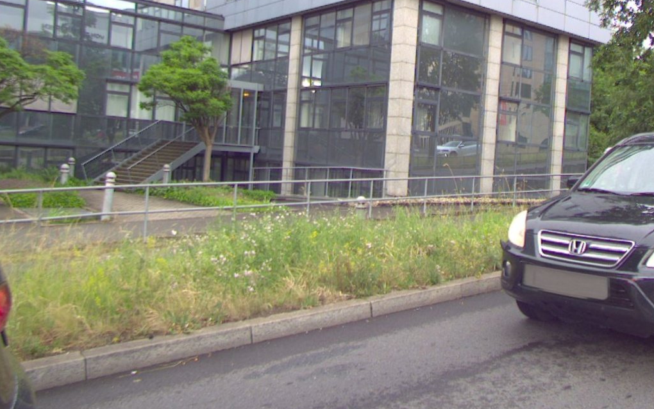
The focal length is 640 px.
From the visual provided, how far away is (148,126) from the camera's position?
1208 inches

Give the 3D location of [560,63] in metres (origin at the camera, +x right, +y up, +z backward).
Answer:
(11.06, 6.42, -29.23)

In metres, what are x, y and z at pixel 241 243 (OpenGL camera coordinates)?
(-0.87, -0.37, -6.64)

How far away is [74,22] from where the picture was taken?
119ft

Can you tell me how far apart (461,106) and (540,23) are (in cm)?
605

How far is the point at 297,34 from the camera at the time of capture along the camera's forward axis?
96.9 ft

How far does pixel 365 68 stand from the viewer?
25.5 meters

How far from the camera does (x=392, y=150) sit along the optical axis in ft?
78.8

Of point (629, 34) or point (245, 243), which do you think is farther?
point (629, 34)

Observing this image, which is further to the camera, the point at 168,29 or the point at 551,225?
the point at 168,29

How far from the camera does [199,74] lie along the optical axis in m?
25.4

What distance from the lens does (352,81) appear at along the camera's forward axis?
86.0ft

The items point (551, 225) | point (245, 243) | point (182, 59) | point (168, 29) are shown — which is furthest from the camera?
point (168, 29)

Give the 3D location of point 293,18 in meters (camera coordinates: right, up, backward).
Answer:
(-1.61, 8.53, -29.84)

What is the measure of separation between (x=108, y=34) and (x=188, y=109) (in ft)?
25.5

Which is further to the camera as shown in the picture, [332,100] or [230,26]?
[230,26]

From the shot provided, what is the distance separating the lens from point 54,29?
3568 centimetres

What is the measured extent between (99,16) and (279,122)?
33.1 ft

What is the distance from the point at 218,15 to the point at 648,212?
1305 inches

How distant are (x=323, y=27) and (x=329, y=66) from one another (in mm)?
4466

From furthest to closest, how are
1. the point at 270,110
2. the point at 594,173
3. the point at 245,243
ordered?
the point at 270,110
the point at 245,243
the point at 594,173

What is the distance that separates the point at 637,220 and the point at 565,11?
2676 centimetres

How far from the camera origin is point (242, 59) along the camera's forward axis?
34.1 metres
